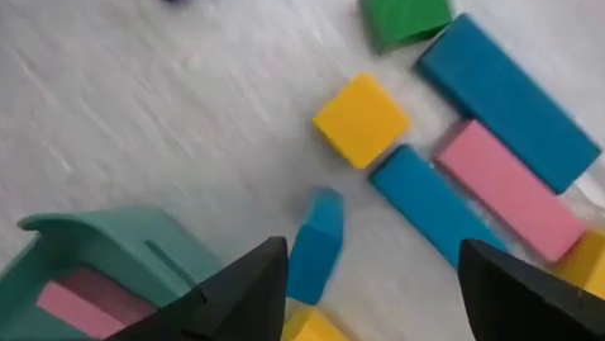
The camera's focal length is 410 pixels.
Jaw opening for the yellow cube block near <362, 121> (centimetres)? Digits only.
3.1
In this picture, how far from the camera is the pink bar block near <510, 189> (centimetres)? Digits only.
18.9
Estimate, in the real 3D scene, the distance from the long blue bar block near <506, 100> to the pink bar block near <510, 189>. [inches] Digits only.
1.6
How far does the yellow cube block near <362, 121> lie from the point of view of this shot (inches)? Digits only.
6.7
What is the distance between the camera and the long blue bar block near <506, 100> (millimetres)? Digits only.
184
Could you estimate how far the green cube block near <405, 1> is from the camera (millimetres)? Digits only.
164
